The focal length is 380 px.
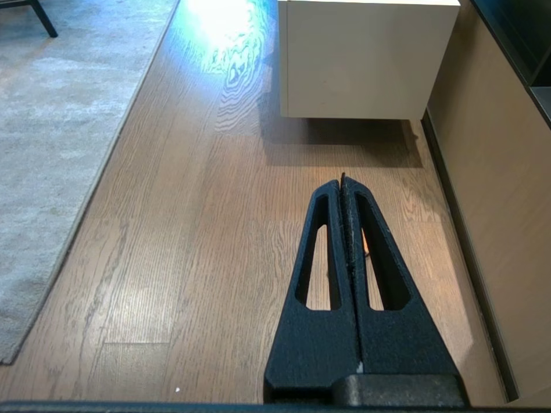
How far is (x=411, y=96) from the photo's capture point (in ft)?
2.965

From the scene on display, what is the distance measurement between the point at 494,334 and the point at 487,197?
0.899ft

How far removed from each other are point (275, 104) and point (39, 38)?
0.950 metres

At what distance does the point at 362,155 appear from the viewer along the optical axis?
1.038 meters

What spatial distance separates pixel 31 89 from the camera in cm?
124.0

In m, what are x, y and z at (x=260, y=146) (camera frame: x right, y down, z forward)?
(-0.044, -0.173, 1.067)

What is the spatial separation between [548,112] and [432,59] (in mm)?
344

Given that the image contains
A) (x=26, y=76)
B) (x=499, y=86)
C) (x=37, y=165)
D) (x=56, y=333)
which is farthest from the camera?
(x=26, y=76)

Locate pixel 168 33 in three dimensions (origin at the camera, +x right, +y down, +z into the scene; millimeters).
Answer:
(-410, -666, 1458)

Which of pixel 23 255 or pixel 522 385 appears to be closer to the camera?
pixel 522 385

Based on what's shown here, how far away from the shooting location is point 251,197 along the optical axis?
3.120 feet

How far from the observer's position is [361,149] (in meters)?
1.055

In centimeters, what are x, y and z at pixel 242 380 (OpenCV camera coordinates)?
(-6.1, 31.7, 68.2)

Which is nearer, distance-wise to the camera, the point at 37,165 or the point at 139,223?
the point at 139,223

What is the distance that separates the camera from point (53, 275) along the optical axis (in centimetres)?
82.9

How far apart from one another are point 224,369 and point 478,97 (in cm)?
75.9

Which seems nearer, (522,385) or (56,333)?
(522,385)

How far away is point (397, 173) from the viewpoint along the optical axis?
0.994m

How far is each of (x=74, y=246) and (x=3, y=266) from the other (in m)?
0.140

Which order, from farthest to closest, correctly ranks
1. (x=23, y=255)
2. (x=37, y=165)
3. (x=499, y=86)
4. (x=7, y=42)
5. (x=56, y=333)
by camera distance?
(x=7, y=42) > (x=37, y=165) > (x=23, y=255) > (x=56, y=333) > (x=499, y=86)

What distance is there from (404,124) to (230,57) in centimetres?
66.6

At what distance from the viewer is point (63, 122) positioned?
3.735 feet

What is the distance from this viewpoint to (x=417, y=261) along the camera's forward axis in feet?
2.700
